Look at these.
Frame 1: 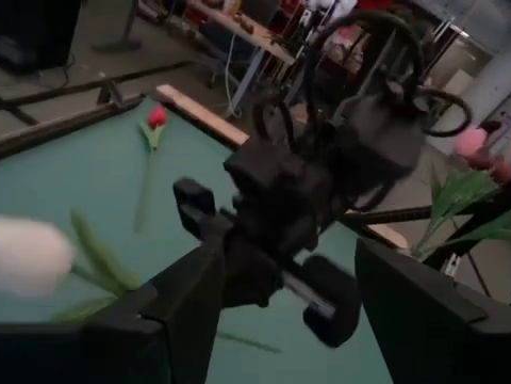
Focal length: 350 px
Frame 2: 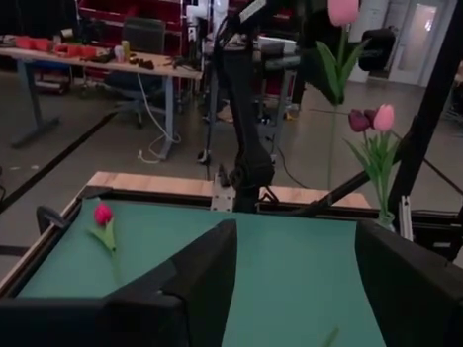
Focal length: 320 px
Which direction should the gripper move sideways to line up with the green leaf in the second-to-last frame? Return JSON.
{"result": "left"}
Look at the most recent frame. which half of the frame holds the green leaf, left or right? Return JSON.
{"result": "right"}
